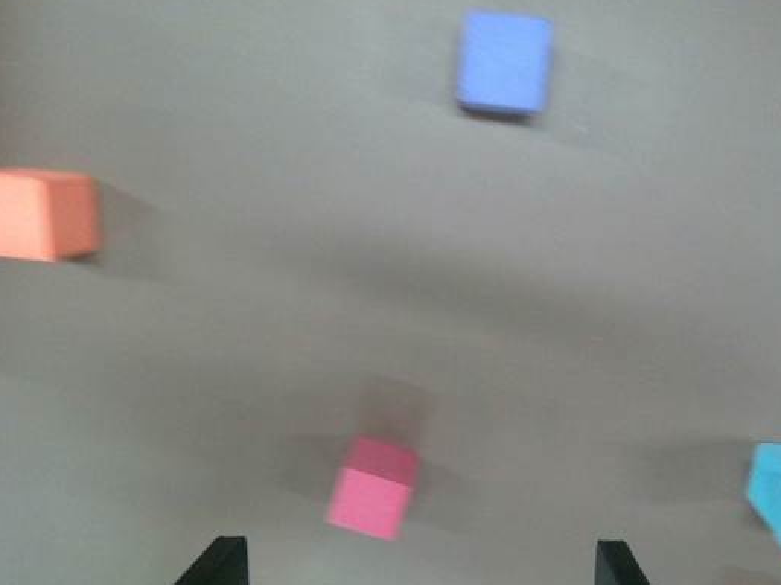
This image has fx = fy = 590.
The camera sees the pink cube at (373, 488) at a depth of 51 cm.
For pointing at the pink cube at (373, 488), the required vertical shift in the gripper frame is down.
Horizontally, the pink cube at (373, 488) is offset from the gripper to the left.
